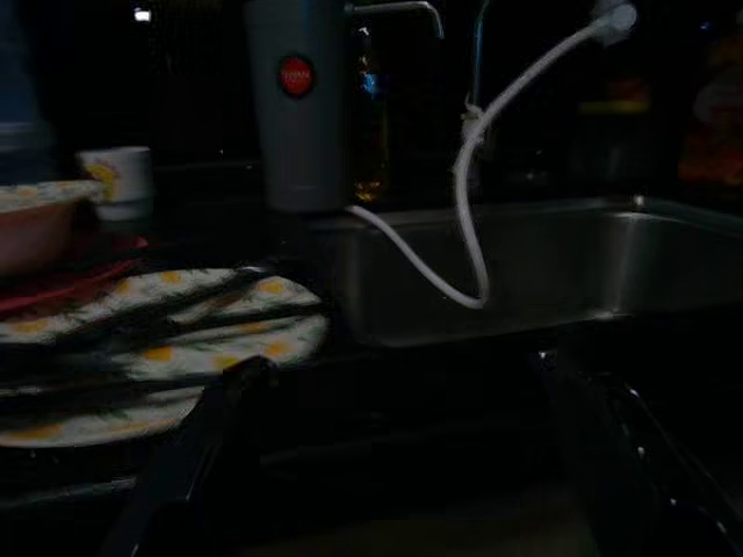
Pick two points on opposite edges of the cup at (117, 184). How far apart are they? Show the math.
Actual span ≈ 8.3 cm
Edges: (113, 149), (121, 219)
Apparent span = √((121 − 113)² + (219 − 149)²) = 70 px
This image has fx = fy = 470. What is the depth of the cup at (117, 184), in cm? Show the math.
Depth = focal length × actual span / apparent span = 470 × 8.3 / 70 = 55.7 cm
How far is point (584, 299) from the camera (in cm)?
72.7
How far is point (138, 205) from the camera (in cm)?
58.3
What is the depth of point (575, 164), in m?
0.760
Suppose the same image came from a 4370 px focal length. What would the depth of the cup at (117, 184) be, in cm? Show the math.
Depth = focal length × actual span / apparent span = 4370 × 8.3 / 70 = 518.2 cm
